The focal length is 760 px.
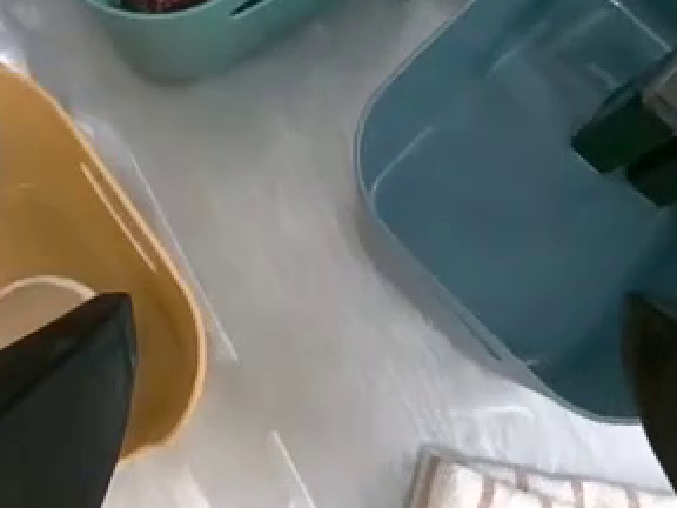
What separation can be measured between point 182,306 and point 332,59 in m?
0.211

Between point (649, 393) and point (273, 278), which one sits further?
point (273, 278)

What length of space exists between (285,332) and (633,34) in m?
0.292

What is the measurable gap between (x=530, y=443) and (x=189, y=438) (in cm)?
18.9

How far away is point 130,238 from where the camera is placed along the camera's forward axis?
0.343m

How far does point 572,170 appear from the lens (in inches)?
18.43

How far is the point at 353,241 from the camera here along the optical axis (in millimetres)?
446

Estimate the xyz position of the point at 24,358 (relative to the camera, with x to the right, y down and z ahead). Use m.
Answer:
(-0.034, 0.011, 0.082)

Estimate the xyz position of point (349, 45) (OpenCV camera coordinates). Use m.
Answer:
(0.006, -0.130, 0.467)

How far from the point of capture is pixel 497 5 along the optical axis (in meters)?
0.391

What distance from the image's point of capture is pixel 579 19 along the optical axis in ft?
1.587

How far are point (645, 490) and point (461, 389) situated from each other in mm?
114

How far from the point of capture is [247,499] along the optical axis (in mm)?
413

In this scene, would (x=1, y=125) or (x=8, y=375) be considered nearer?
(x=8, y=375)

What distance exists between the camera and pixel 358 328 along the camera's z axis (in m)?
0.438

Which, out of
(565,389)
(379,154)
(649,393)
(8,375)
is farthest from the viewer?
(379,154)

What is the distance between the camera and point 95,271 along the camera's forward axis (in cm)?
41.4

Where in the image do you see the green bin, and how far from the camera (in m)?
(170, 24), 0.333 m
